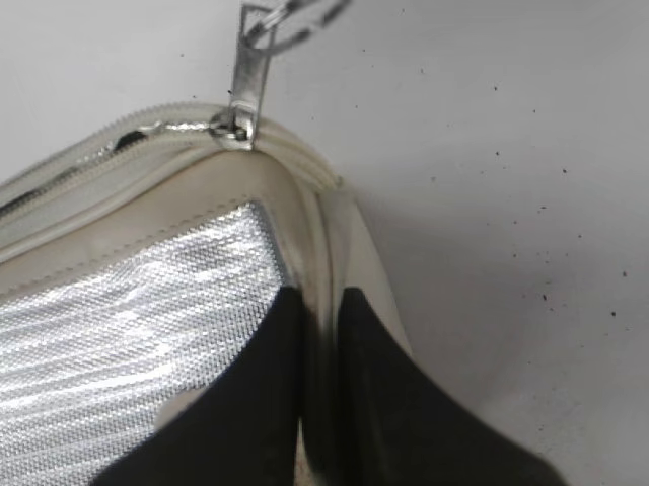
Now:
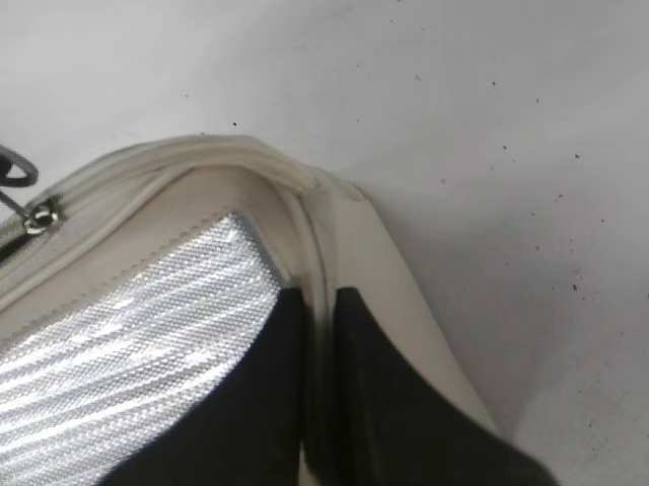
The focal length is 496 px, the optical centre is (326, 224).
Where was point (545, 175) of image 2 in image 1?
[530, 186]
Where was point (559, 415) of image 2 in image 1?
[512, 418]
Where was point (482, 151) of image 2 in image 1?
[473, 154]
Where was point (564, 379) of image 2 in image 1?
[522, 383]
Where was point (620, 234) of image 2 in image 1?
[593, 251]
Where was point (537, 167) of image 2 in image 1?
[525, 177]
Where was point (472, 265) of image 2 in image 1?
[449, 265]
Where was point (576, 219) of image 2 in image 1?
[554, 232]
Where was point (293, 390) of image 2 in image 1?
on the gripper
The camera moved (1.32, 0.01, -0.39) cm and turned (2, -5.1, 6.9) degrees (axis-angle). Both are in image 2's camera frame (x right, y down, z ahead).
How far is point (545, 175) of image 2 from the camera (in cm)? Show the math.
Match in image 1: (530, 186)
Lens distortion: small
With the camera's turn undone = (530, 186) rotated by (-2, 5.1, -6.9) degrees = (578, 174)
Shift in x = 578 - 545 = 33 px
Pixels from centre = 578 - 326 = 252 px
Depth = (focal length * move right - pixels from centre * move ahead) / shift = (496 * 1.32 - 252 * (-0.39)) / 33 = (654.72 - (-98.28)) / 33 = 753 / 33 = 22.8 cm
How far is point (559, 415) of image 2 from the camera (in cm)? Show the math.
Match in image 1: (512, 418)
Lens distortion: small
With the camera's turn undone = (512, 418) rotated by (-2, 5.1, -6.9) degrees = (592, 419)
Shift in x = 592 - 559 = 33 px
Pixels from centre = 592 - 326 = 266 px
Depth = (focal length * move right - pixels from centre * move ahead) / shift = (496 * 1.32 - 266 * (-0.39)) / 33 = (654.72 - (-103.74)) / 33 = 758.46 / 33 = 23.0 cm
